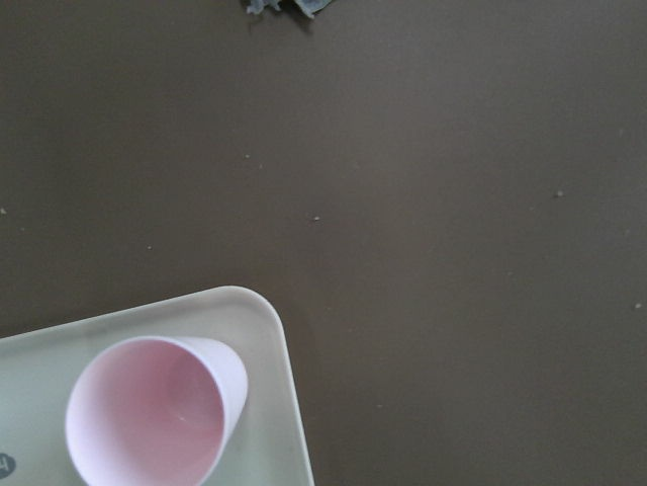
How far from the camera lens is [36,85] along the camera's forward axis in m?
0.324

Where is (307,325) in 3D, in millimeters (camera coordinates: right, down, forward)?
(-11, 53, 295)

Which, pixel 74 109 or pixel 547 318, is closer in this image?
pixel 547 318

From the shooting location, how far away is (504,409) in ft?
0.921

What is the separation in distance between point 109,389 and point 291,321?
0.356ft

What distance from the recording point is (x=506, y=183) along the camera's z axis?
29.3 centimetres

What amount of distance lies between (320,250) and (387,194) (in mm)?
55

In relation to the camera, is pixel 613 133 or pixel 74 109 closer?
pixel 613 133

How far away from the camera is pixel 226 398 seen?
22.4 centimetres

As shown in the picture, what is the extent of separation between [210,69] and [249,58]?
0.089 feet

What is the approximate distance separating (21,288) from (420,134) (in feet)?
0.925

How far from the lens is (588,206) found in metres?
0.288

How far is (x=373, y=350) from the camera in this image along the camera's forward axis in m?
0.290

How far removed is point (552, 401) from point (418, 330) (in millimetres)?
89

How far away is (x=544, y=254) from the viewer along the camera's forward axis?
0.943 ft

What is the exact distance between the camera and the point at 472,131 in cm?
29.8

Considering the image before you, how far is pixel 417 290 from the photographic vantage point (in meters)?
0.291

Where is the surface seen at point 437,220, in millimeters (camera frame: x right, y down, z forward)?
(71, -13, 294)

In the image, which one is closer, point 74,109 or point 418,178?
point 418,178

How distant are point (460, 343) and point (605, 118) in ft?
0.549

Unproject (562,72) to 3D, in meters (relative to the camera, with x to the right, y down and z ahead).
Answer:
(0.151, -0.107, 0.297)
